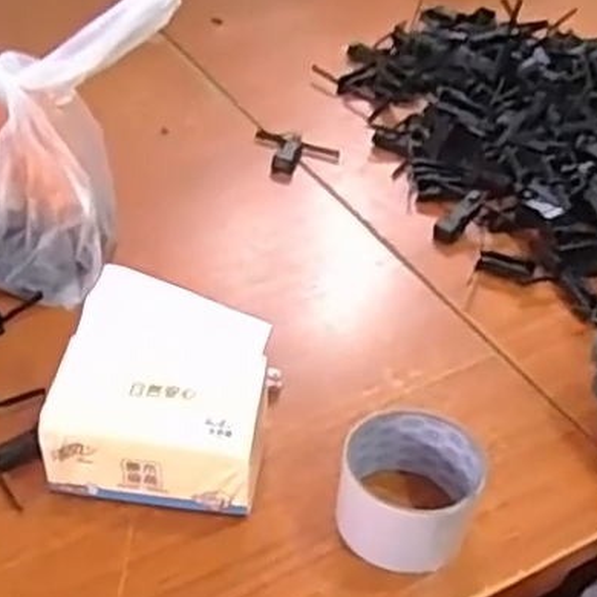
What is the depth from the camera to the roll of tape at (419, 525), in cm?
56.7
